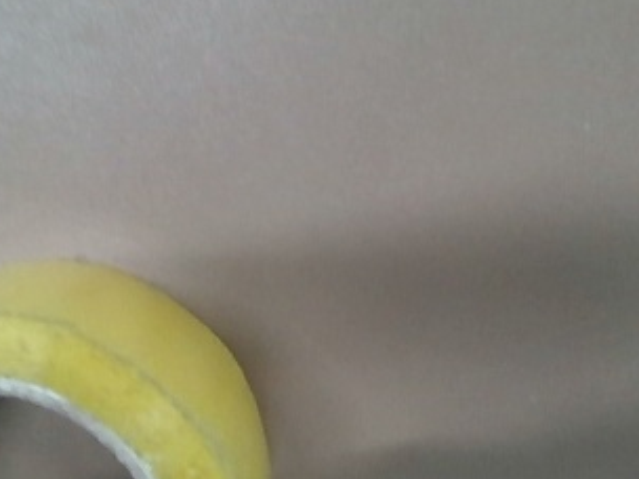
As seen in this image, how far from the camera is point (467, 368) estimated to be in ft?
0.670

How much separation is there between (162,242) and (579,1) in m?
0.113

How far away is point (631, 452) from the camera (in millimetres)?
207

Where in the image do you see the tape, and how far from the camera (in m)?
[196, 370], 0.174 m

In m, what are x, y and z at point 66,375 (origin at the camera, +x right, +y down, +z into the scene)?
(-0.048, 0.026, 0.150)

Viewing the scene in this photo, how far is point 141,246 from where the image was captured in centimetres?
20.0

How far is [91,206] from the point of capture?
0.652 ft

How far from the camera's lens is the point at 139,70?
19.4cm

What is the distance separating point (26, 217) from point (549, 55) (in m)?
0.132

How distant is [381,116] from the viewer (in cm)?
19.6

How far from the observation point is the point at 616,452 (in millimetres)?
207

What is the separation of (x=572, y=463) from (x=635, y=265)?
5.1cm

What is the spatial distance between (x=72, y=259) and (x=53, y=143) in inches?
1.15

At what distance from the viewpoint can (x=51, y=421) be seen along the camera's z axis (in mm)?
205

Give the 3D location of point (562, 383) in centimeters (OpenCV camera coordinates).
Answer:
(5.9, 3.5, 20.5)
